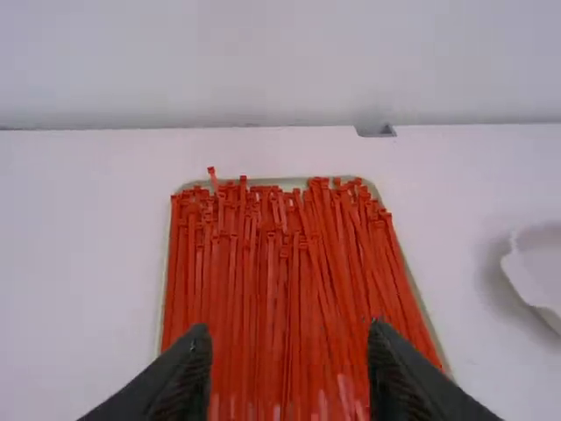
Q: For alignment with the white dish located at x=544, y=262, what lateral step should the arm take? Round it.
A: Right: 31 cm
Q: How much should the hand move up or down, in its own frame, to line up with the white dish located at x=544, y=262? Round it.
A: Down: 16 cm
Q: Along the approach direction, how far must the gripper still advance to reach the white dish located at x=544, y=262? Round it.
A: Approx. 27 cm
